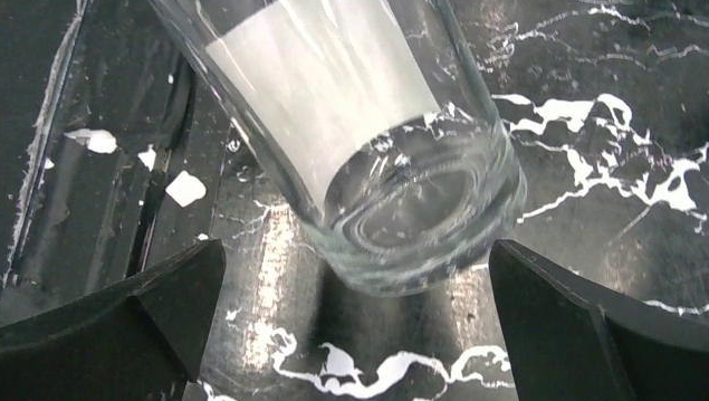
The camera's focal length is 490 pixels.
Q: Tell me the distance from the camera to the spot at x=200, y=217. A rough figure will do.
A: 10 in from the camera.
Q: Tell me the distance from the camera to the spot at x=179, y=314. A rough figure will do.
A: 5 in from the camera.
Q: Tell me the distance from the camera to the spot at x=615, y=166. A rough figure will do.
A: 10 in from the camera.
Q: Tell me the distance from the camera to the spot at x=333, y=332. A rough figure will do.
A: 10 in from the camera.
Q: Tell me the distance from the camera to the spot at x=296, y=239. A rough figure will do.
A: 10 in from the camera.
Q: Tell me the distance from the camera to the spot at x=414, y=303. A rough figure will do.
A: 10 in from the camera.
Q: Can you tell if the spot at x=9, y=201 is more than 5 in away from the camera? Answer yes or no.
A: Yes.
